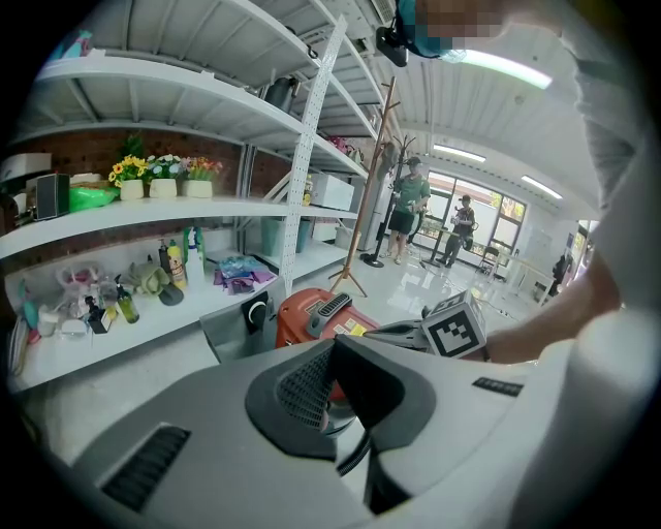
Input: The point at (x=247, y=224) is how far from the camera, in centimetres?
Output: Roughly 109.2 cm.
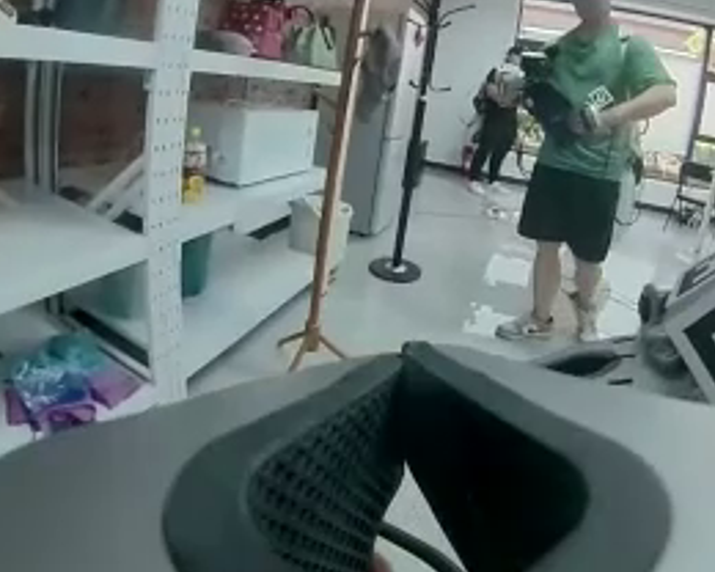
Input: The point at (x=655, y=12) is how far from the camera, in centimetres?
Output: Roughly 358.7 cm.
